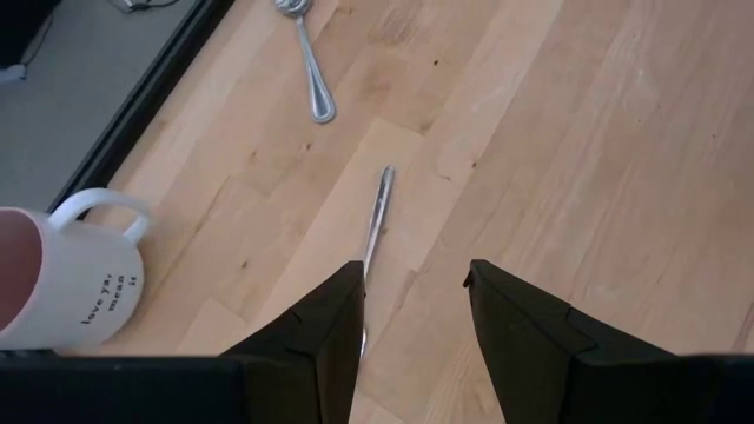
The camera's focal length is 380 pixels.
Query: Panning which way, left or right, would be a mistake if you want the white mug at column 72, row 266 centred in the shot?
[1] right
[2] left
Result: 1
Query: Seen from the camera, does reaching the white mug at column 72, row 266 from its left put the hand between the spoon at column 321, row 98 and the white mug at column 72, row 266?
[1] no
[2] yes
Result: 1
Query: A curtain is lowered over the photo from its top edge. Which of the spoon at column 321, row 98 or the white mug at column 72, row 266 gets covered first?
[1] the spoon
[2] the white mug
Result: 1
